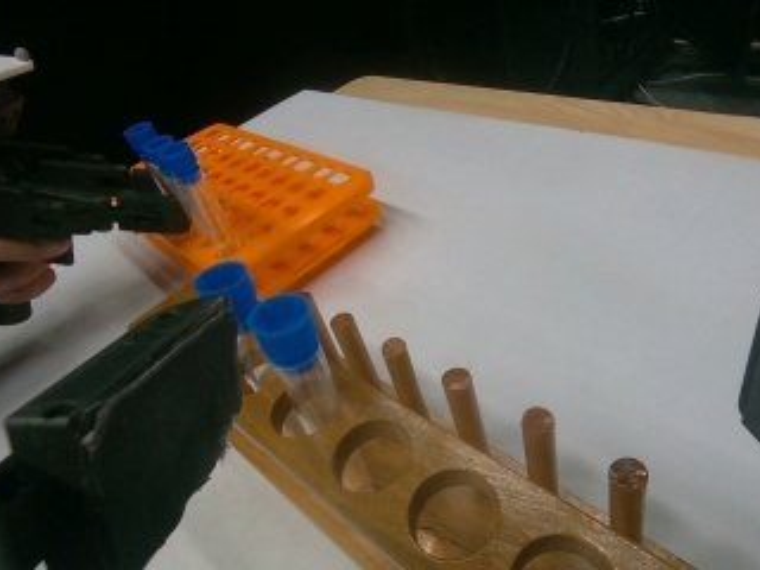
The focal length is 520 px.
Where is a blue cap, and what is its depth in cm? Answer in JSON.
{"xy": [281, 319], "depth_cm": 14.0}
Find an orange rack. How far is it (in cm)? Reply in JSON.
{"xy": [298, 205], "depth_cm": 34.6}
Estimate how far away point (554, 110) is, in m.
0.51
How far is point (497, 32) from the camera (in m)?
1.56
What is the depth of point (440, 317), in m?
0.30
